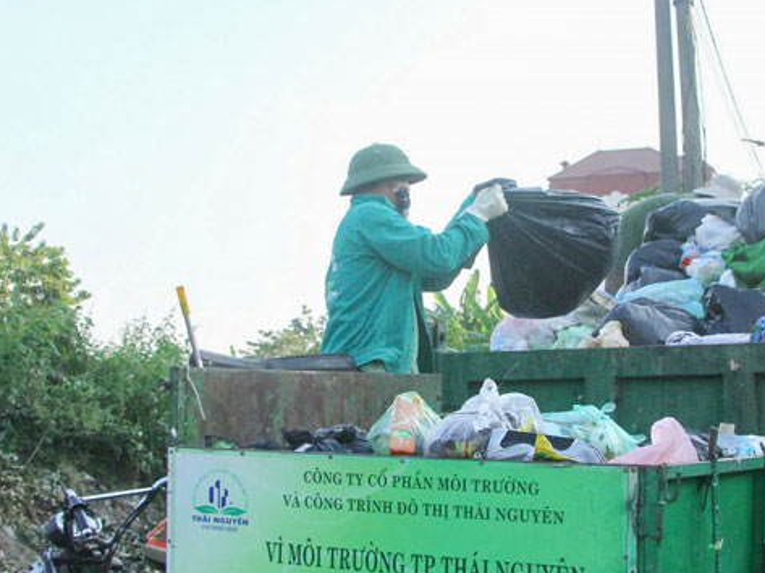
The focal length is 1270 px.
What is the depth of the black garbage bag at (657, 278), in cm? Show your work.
Edges: (625, 286), (685, 274)
Real size ≈ 30.1 cm
Apparent size = √((685 - 625)² + (286 - 274)²) = 61 px
Depth = focal length × real size / apparent size = 1270 × 30.1 / 61 = 626.7 cm
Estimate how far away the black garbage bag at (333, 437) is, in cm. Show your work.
Edges: (282, 439), (368, 439)
Real size ≈ 25.1 cm
Apparent size = 368 - 282 = 86 px
Depth = focal length × real size / apparent size = 1270 × 25.1 / 86 = 370.7 cm
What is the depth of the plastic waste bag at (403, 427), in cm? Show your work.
Edges: (422, 397), (376, 453)
Real size ≈ 20.8 cm
Apparent size = √((422 - 376)² + (453 - 397)²) = 72 px
Depth = focal length × real size / apparent size = 1270 × 20.8 / 72 = 366.9 cm
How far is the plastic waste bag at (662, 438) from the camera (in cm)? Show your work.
Edges: (609, 461), (700, 457)
Real size ≈ 25.1 cm
Apparent size = √((700 - 609)² + (461 - 457)²) = 91 px
Depth = focal length × real size / apparent size = 1270 × 25.1 / 91 = 350.3 cm
